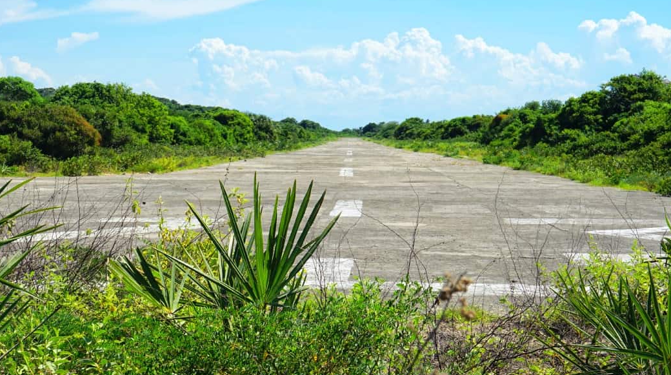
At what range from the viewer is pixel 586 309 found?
3023 mm

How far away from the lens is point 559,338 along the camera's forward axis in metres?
3.17

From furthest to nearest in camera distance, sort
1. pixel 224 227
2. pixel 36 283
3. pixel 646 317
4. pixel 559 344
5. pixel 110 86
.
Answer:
pixel 110 86 → pixel 224 227 → pixel 36 283 → pixel 559 344 → pixel 646 317

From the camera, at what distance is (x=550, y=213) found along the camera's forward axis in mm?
11617

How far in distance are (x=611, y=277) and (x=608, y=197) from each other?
11.8 m

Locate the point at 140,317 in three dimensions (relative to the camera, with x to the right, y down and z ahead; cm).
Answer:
(-78, 52, 251)

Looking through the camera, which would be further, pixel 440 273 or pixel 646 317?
pixel 440 273

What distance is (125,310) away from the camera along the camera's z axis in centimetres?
312

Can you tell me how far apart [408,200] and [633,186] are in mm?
7851

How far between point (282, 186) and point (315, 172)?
6974 mm

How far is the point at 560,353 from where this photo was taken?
2761mm

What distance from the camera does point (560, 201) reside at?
13873 millimetres

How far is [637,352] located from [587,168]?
73.0 feet

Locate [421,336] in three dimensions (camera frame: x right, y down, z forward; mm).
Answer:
(317, 551, 2385)

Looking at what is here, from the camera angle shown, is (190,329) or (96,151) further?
(96,151)

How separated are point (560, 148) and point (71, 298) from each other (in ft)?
109

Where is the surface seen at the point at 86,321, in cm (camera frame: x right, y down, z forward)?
(-120, 64, 301)

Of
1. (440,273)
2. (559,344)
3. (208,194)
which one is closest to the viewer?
(559,344)

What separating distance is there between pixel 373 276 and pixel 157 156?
24.4 m

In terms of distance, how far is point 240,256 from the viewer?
10.2ft

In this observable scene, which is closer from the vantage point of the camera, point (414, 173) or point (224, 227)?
point (224, 227)

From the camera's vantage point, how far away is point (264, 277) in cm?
260

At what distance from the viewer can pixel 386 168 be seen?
1091 inches
